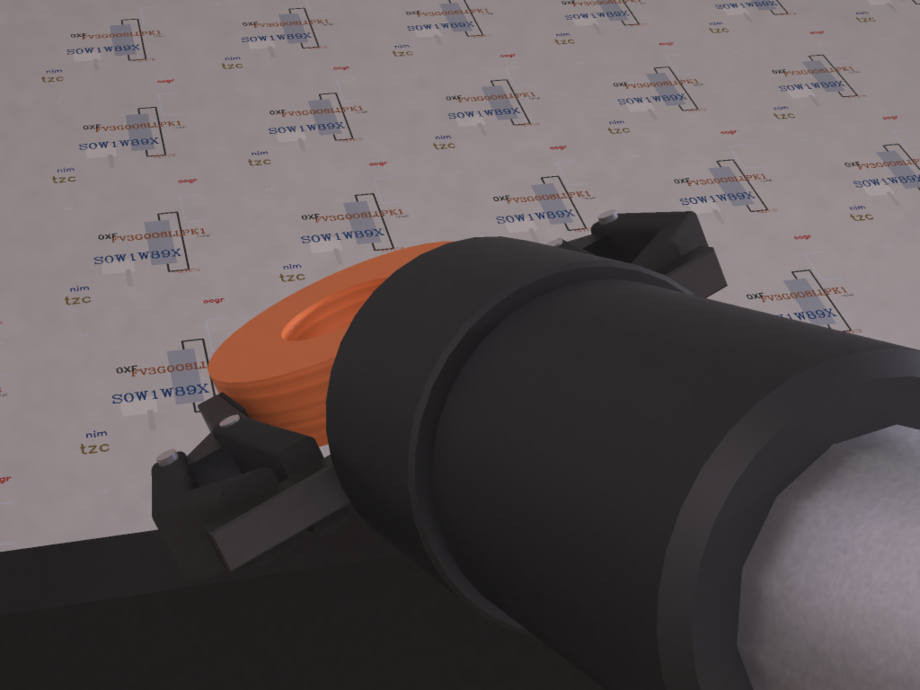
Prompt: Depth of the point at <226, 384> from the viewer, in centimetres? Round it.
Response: 36 cm

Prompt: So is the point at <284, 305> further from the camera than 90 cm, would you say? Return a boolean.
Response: false

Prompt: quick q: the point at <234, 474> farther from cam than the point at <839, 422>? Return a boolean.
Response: true

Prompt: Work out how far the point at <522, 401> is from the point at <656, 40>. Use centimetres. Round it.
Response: 245 cm

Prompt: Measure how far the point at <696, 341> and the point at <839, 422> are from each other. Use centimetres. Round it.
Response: 3 cm

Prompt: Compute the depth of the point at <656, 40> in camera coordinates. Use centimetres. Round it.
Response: 260 cm

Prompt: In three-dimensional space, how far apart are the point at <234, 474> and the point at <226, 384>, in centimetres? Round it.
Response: 4 cm

